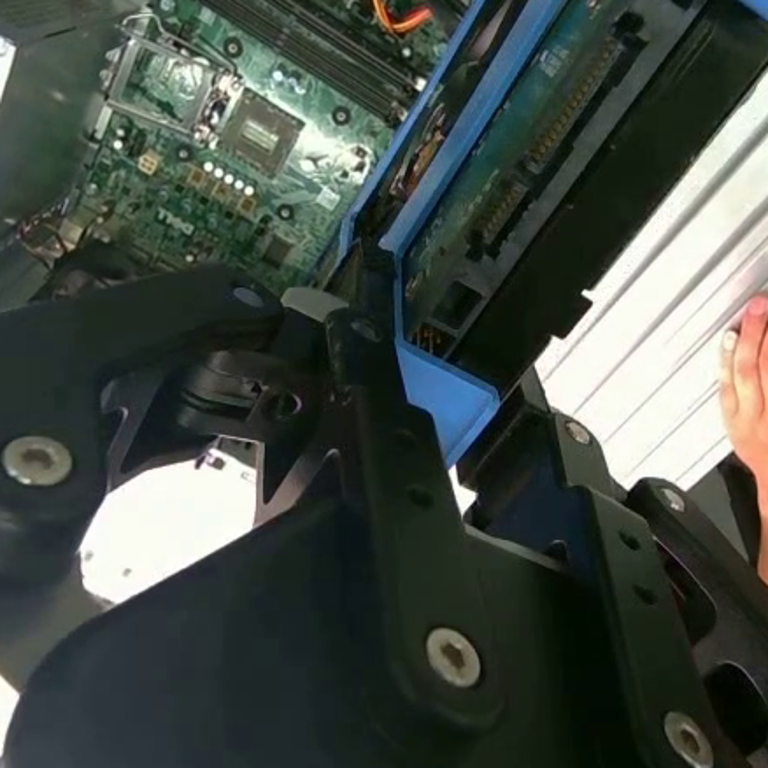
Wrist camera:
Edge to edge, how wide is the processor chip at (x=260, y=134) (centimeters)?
4.1 cm.
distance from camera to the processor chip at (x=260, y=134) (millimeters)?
440 mm.
